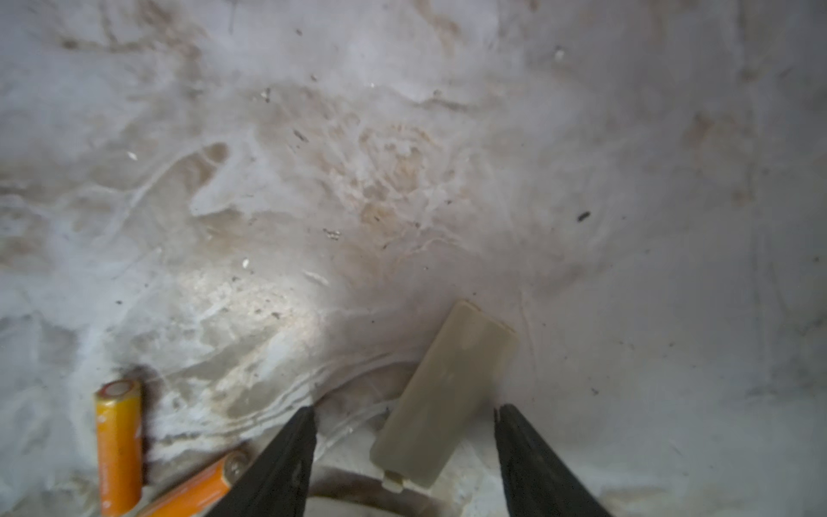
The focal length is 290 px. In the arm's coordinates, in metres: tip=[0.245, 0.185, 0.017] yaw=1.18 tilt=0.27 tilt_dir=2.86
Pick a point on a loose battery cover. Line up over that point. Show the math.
Loose battery cover: at (447, 380)
Where the gripper would land: (403, 413)
Offset right in the image ≈ 0.014 m
Offset up in the image ≈ 0.012 m
Image right, in the arm's axes = (cos(yaw), sin(yaw)) = (cos(1.18), sin(1.18)) = (0.381, 0.925)
Image up, in the arm's axes = (-sin(yaw), cos(yaw)) = (-0.925, 0.381)
Move = offset right × image right + offset up × image up = 0.014 × (0.381, 0.925) + 0.012 × (-0.925, 0.381) = (-0.006, 0.018) m
Target = tip + move = (0.245, 0.185) + (-0.006, 0.018) = (0.239, 0.203) m
Distance to move = √((-0.006)² + 0.018²) = 0.019 m
Lined up already (within 0.02 m)? 0.019 < 0.02, so yes
